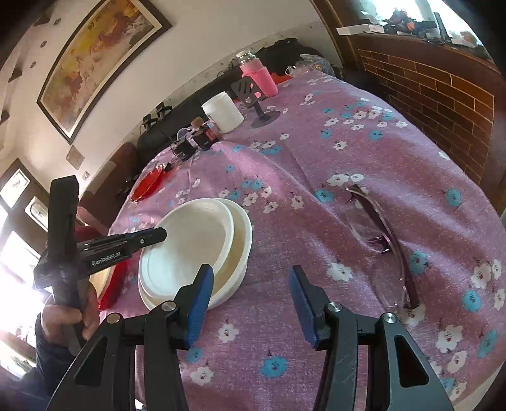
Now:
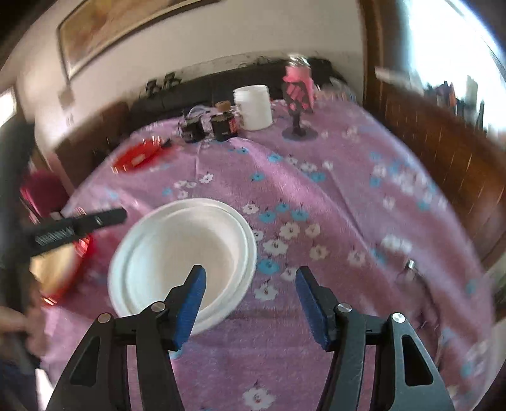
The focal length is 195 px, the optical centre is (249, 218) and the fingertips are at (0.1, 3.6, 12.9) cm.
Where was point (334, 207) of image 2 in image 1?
[277, 168]
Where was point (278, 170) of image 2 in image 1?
[239, 157]
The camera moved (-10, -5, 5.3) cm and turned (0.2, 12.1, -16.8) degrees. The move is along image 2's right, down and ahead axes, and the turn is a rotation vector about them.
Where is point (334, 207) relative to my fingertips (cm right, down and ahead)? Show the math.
Same point in image 1: (277, 168)
Lens distortion: small
Corrected for the turn = (277, 168) rotated by (-0.2, -12.1, 16.8) degrees = (249, 174)
Shift in x = 249 − 334 = -85 px
Pixels from centre = 249 − 249 = 0 px
Depth = (focal length × move right − pixels from centre × move ahead) / shift = (195 × (-10) − 0 × 5.3) / (-85) = (-1950 − 0) / (-85) = -1950 / (-85) = 22.9 cm
Right of the camera ≈ 10.7 cm
Down from the camera ≈ -1.3 cm
Offset = (right, down, depth) − fingertips = (10.7, -1.3, 22.9) − (0.1, 3.6, 12.9) = (10.6, -4.9, 10.0) cm
Would closing now pinch that exact spot? no
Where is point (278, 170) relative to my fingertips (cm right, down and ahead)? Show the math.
Same point in image 1: (239, 157)
Lens distortion: small
Corrected for the turn = (239, 157) rotated by (-0.2, -12.1, 16.8) degrees = (216, 150)
Shift in x = 216 − 278 = -62 px
Pixels from centre = 216 − 249 = -33 px
Depth = (focal length × move right − pixels from centre × move ahead) / shift = (195 × (-10) − (-33) × 5.3) / (-62) = (-1950 − (-174.9)) / (-62) = -1775.1 / (-62) = 28.6 cm
Right of the camera ≈ 4.3 cm
Down from the camera ≈ -7.3 cm
Offset = (right, down, depth) − fingertips = (4.3, -7.3, 28.6) − (0.1, 3.6, 12.9) = (4.2, -10.9, 15.7) cm
Would closing now pinch that exact spot? no
